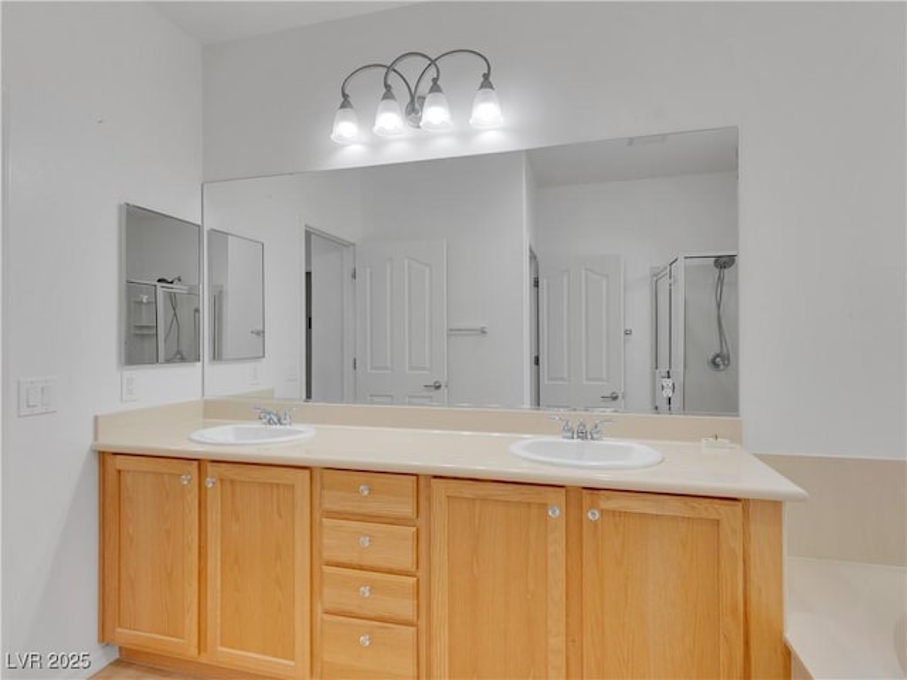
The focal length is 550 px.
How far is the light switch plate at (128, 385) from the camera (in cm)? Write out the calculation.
Opposite edges: (129, 372), (129, 402)
Physical span ~ 11.8 cm
Span in the image = 402 - 372 = 30 px
Depth = focal length * physical span / span in the image = 550 * 11.8 / 30 = 216.3 cm
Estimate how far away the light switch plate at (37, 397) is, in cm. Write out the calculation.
Opposite edges: (37, 377), (37, 415)
Physical span ~ 12.3 cm
Span in the image = 415 - 377 = 38 px
Depth = focal length * physical span / span in the image = 550 * 12.3 / 38 = 178.0 cm
